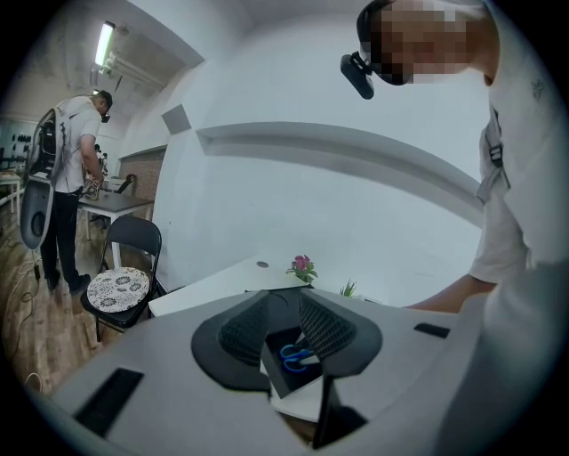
Taking depth into account, what's the distance between point [321, 299] and point [264, 119] (centimeters)? Answer: The vector from point [321, 299] to point [264, 119] has a length of 78.7 centimeters.
Please report the distance between the lens and point [396, 134]. In centimeters, please. Answer: Point [396, 134] has a depth from the camera of 39.1 centimeters.
Distance of point [220, 212] relative to point [383, 162] (centimeters)? Answer: From point [383, 162] to point [220, 212] it is 103.0 centimeters.
Tell me how far into the scene point [264, 119] sits, measured from the camera. In centimeters, please. Answer: Point [264, 119] lies at roughly 57.9 centimeters from the camera.
how far away is point [321, 299] from the camera in this shot
In centimeters, please. Answer: Point [321, 299] appears at a camera distance of 8.3 centimeters.
Judging from the image, how far is point [190, 145] from point [389, 223] (centimeters)? Answer: The straight-line distance between point [190, 145] and point [389, 223] is 136.4 centimeters.
Along the viewing direction, how far away is point [220, 212] (centimeters)? Answer: Measured from the camera, point [220, 212] is 89.1 centimeters away.
